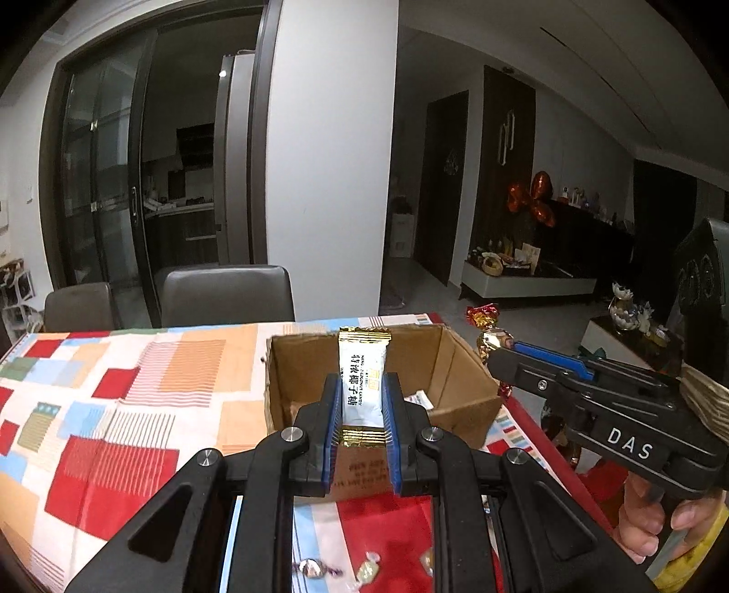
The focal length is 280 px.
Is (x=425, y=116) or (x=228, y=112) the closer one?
(x=228, y=112)

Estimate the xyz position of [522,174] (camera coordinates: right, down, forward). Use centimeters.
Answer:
(153.6, -129.3, 211.2)

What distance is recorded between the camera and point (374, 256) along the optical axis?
1453 mm

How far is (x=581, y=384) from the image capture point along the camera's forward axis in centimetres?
8.9

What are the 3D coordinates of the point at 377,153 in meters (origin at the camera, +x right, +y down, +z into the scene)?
(0.076, -0.754, 1.200)

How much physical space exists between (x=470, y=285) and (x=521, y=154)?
139.3 cm

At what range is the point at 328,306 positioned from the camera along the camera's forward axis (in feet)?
5.006

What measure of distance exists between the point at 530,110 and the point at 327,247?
96.93 inches

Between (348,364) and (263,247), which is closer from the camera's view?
(348,364)

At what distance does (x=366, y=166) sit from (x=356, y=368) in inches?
51.52

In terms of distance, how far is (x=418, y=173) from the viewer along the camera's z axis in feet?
10.790

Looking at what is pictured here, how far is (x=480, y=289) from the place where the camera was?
2.258m

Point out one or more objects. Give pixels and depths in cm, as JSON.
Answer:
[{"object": "white coconut candy packet", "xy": [362, 381], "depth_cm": 12.4}, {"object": "cardboard box", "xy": [460, 365], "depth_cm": 33.6}]

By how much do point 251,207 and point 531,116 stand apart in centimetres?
265.7

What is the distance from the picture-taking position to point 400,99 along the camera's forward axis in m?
2.850

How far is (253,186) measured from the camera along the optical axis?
3.759 feet

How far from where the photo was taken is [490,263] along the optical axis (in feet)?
7.080

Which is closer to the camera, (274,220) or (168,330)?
(168,330)
